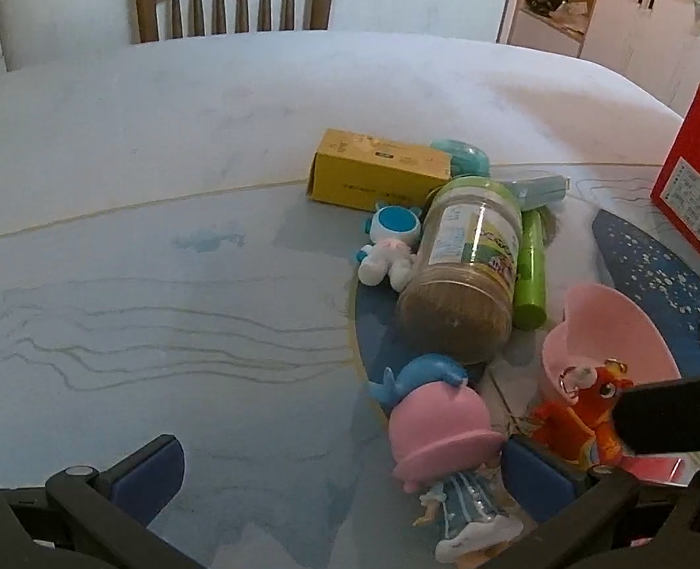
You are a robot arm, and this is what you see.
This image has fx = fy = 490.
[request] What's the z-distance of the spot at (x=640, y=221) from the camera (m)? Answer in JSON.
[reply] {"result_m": 0.32}
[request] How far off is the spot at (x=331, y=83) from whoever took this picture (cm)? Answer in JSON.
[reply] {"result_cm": 40}
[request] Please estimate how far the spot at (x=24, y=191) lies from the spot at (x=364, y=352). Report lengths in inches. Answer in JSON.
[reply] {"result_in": 9}
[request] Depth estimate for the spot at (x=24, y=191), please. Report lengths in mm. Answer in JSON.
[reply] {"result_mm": 261}
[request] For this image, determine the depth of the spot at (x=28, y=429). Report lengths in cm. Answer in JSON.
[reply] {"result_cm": 16}
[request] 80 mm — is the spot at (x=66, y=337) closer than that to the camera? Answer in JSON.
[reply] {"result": false}
